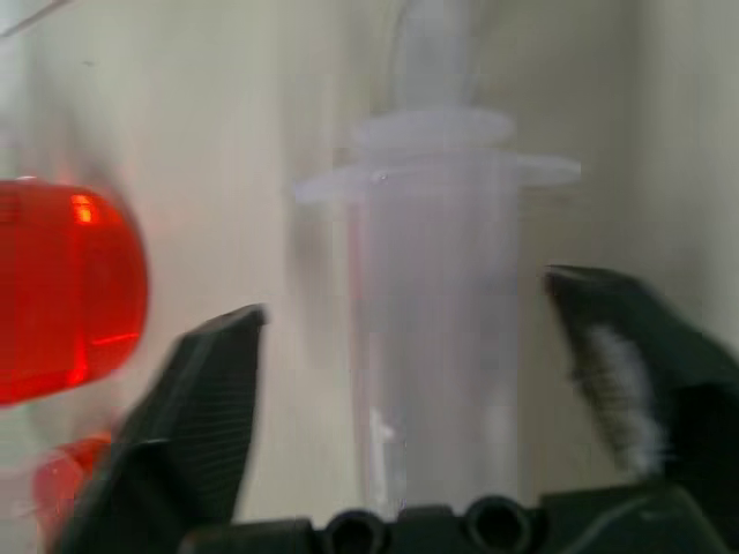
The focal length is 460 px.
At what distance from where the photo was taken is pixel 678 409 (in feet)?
0.21

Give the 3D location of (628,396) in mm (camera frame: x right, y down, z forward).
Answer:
(42, 19, 71)

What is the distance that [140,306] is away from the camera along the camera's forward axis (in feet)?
0.59

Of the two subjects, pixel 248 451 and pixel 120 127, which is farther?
pixel 120 127

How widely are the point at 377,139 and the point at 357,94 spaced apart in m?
0.04

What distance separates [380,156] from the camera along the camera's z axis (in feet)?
0.29

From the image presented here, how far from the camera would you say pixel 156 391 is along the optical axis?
6.8cm

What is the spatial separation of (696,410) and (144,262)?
7.11 inches

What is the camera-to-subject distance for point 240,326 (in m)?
0.09

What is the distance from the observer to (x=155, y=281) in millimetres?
176

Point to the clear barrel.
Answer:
(433, 347)

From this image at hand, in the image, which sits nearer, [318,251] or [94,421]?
[318,251]

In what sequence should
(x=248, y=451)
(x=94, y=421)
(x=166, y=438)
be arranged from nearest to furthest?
(x=166, y=438) < (x=248, y=451) < (x=94, y=421)

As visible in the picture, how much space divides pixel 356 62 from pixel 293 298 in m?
0.07

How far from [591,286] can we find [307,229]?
0.268 feet

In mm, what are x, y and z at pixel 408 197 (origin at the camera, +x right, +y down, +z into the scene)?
(9, -15, 88)

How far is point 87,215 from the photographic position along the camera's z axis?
0.557 ft

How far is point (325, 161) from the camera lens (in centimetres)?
13.2
